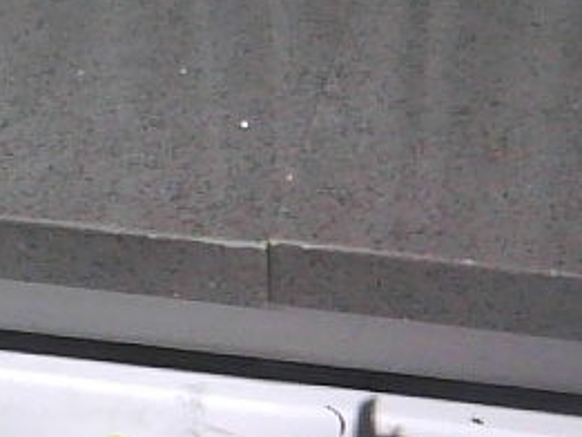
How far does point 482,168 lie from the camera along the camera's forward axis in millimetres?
586

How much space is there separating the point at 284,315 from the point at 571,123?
0.672ft

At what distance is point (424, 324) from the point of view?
548 millimetres

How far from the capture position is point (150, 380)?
1.926 feet

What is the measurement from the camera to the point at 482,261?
51.7cm

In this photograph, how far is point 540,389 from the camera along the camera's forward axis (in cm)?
56.6

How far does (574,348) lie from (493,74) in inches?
8.00

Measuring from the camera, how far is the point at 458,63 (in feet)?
2.249

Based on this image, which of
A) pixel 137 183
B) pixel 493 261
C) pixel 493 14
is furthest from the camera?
pixel 493 14

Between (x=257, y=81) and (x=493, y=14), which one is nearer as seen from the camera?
(x=257, y=81)

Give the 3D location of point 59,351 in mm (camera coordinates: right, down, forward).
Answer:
(-127, 73, 606)

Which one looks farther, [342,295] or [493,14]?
[493,14]

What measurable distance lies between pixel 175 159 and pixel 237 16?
0.183 m

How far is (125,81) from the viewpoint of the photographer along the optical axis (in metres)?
0.662

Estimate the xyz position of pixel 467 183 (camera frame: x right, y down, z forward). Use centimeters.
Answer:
(9.3, -1.8, 57.3)

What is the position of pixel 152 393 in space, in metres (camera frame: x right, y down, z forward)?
(-0.073, 0.092, 0.580)

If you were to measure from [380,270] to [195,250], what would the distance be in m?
0.091

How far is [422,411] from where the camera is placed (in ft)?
1.865

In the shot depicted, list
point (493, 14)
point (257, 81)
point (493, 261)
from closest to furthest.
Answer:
point (493, 261)
point (257, 81)
point (493, 14)

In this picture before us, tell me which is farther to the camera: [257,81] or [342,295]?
[257,81]

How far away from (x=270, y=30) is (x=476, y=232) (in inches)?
9.78

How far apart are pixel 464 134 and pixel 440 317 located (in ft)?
0.412

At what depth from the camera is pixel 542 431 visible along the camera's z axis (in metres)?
0.556
